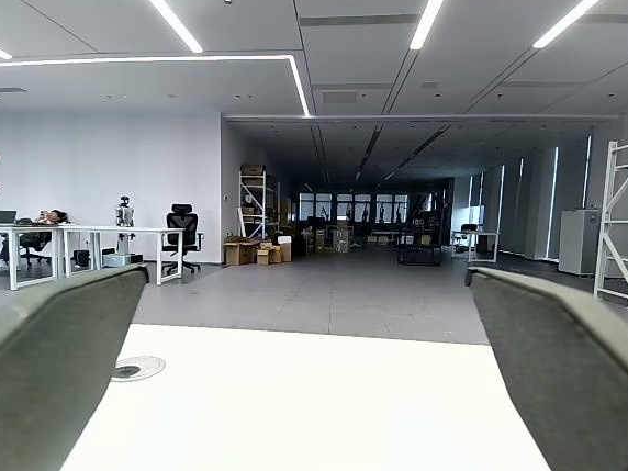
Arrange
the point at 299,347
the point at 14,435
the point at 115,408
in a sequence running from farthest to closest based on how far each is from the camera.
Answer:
the point at 299,347, the point at 115,408, the point at 14,435

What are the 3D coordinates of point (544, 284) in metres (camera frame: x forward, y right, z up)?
(0.069, 0.047, -0.010)

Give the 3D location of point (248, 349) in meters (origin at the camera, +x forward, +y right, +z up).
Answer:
(0.400, -0.080, -0.140)

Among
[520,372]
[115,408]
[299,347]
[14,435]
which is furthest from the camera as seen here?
[299,347]

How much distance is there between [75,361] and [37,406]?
0.011 metres

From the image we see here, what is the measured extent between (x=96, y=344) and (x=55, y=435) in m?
0.019

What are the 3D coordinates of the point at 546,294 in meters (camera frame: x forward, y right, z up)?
(0.065, 0.045, -0.012)

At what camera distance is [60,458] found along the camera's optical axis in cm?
5.9

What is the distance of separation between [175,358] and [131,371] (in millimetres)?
48

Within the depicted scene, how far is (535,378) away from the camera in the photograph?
0.067 meters

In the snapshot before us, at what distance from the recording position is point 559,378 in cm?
6.1

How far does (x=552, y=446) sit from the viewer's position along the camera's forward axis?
0.063 m

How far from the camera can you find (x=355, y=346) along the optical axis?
420 mm

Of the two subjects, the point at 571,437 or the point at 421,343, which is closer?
the point at 571,437

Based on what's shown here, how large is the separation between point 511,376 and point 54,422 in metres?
0.094

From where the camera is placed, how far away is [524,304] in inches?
2.78

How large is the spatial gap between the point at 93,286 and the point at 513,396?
9.8cm

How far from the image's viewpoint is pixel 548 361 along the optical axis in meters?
0.064

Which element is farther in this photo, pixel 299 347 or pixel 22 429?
pixel 299 347

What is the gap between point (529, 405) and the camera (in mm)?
69

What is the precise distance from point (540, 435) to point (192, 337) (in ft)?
1.434

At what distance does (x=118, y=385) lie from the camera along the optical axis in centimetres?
30.8

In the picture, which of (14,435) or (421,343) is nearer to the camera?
(14,435)
